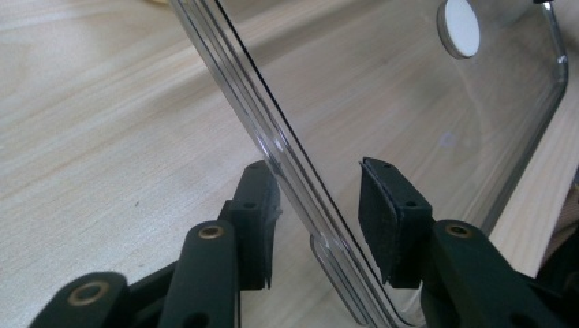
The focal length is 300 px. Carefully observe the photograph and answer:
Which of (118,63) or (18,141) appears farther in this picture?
(118,63)

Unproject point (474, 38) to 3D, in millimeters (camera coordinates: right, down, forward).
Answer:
(158, -107, 251)

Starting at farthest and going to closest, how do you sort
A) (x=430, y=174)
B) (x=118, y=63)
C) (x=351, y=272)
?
(x=430, y=174) > (x=118, y=63) > (x=351, y=272)

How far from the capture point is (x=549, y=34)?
0.31 m

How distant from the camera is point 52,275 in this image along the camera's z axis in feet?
0.35

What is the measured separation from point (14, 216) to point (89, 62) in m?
0.08

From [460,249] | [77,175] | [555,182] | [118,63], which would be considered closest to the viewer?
[460,249]

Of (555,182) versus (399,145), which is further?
(555,182)

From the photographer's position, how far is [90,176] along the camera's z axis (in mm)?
124

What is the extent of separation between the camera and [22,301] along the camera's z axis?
10.2 centimetres

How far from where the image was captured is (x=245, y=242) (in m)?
0.07

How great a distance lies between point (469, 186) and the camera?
0.19 meters

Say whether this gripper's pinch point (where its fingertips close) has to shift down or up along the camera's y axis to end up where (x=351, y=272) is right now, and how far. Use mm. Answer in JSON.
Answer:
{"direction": "down", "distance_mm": 30}

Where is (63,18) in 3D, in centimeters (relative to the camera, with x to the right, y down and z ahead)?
(-11.5, -7.4, 14.9)

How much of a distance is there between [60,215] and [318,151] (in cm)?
11.8

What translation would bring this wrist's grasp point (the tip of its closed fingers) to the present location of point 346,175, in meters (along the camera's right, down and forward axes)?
(0.021, -0.001, 0.048)

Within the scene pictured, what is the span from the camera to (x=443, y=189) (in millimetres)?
180

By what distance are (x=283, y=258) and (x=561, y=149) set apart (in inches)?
9.13

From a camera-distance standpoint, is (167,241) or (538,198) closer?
(167,241)

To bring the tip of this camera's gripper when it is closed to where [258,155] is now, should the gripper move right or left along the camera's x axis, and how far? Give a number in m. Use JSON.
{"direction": "left", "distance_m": 0.025}

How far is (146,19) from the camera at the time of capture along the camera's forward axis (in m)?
0.16

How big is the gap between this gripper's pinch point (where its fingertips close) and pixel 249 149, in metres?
0.05

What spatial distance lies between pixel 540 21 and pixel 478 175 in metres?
0.24

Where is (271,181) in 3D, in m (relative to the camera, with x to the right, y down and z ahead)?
(-0.006, 0.005, 0.095)

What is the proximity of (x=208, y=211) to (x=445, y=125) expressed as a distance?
16.6 centimetres

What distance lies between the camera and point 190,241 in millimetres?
67

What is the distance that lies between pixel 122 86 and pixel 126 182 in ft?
0.16
